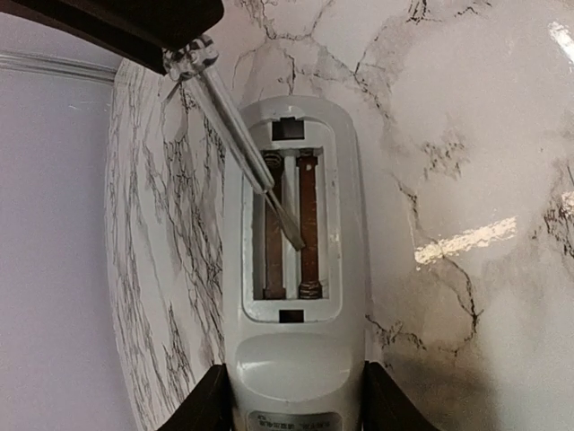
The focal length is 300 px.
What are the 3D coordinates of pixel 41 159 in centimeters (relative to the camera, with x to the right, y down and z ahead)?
(-51.7, -12.9, 46.7)

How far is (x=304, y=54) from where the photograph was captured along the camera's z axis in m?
0.13

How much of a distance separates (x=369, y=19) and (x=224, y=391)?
0.15m

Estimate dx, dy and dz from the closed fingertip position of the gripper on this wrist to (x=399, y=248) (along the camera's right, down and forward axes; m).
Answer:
(0.035, -0.044, 0.006)

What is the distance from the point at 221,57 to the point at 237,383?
0.20m

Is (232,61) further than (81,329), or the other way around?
(81,329)

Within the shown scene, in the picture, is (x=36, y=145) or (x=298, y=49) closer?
(x=298, y=49)

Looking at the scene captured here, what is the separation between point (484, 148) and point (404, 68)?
1.68 inches

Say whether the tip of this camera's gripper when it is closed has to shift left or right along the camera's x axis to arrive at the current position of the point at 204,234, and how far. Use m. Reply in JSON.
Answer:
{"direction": "left", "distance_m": 0.059}

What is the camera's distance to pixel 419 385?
89 mm

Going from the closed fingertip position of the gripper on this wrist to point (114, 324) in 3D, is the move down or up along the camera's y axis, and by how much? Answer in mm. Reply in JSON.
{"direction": "down", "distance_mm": 129}

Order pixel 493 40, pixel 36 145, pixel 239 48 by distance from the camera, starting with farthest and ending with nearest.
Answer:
pixel 36 145, pixel 239 48, pixel 493 40

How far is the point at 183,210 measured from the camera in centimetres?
22.2

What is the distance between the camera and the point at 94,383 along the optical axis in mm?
412

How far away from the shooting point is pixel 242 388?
7.9 cm

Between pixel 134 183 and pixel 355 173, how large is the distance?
12.84 inches

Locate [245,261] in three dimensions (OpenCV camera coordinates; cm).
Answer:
(-1.4, 1.1, 8.6)

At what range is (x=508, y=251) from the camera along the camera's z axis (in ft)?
0.24

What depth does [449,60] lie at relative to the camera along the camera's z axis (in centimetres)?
8.4

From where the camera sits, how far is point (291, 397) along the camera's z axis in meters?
0.07

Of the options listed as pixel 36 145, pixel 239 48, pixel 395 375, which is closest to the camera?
pixel 395 375

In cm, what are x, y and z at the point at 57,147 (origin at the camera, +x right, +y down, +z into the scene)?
(-50.0, -15.8, 49.9)

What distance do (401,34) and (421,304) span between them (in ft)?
0.33

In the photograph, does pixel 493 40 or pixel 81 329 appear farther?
pixel 81 329

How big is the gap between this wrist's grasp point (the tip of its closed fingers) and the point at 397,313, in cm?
4.2

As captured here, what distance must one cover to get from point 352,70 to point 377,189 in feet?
0.17

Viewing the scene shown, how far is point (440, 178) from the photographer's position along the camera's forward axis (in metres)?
0.09
